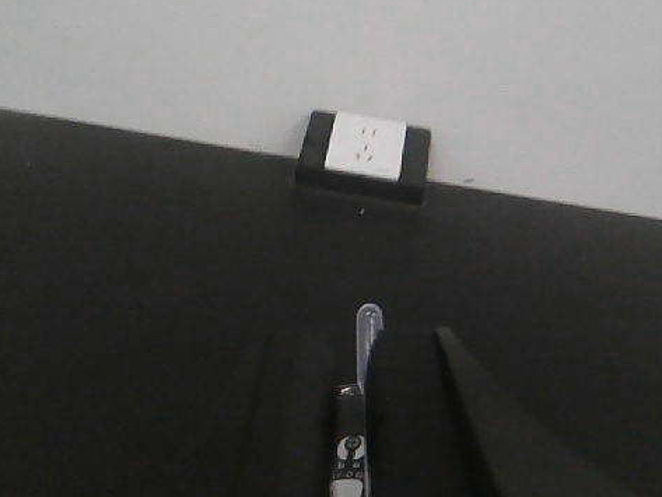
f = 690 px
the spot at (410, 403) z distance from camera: 3.8 in.
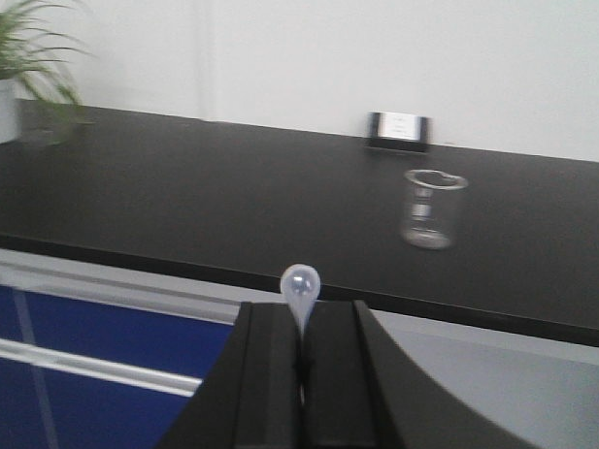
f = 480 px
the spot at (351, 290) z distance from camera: 22.7 in.
